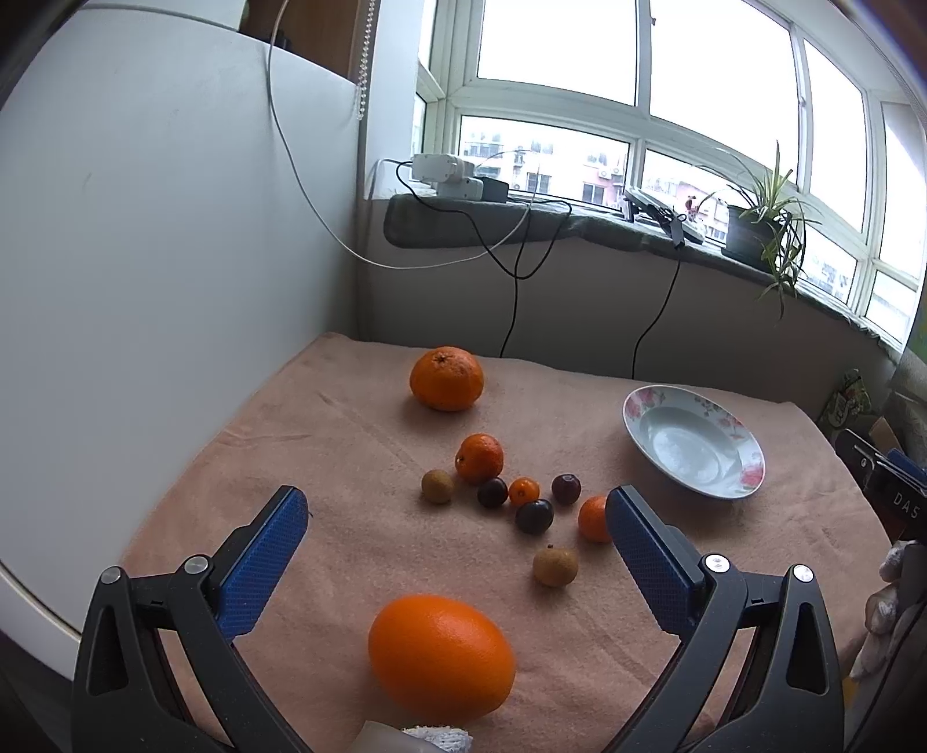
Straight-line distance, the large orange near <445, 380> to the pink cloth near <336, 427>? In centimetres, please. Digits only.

11.4

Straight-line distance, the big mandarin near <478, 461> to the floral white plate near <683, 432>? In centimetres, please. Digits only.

25.2

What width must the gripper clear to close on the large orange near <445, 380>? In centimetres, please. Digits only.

7.3

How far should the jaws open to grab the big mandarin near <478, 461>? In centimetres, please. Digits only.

3.9

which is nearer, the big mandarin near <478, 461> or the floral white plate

big mandarin

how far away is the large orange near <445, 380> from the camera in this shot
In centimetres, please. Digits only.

33.8

